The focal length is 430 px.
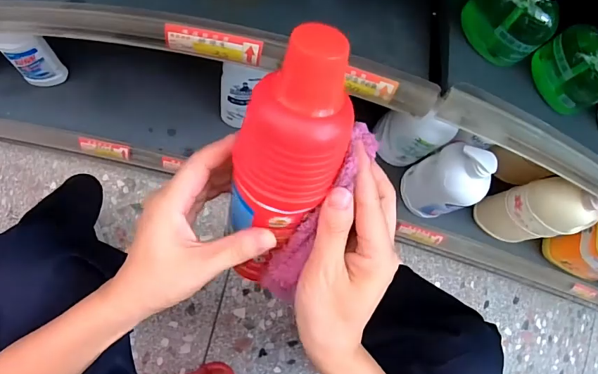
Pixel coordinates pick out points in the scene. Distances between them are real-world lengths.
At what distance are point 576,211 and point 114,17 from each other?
68.1 centimetres

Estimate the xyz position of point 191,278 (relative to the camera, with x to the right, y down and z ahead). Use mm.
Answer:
(-72, 62, 281)

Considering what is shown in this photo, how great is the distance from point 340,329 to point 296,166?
113 millimetres

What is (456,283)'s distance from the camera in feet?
2.99

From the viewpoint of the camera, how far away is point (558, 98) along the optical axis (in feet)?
1.36

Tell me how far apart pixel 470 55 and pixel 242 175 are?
0.31 m

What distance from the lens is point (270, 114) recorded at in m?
0.24

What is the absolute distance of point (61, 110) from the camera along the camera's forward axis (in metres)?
0.70

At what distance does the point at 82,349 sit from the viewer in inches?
10.85

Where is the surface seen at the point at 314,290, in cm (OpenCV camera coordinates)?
(1.1, 6.6, 27.5)

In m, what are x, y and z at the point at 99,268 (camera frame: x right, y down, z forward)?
(-0.177, 0.070, 0.352)

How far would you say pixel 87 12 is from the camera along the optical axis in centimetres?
38.4

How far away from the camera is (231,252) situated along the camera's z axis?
0.28 metres

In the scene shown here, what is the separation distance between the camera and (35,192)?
773 mm

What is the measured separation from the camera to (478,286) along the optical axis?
36.43 inches

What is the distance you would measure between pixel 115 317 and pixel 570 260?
0.81 meters

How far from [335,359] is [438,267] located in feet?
2.25
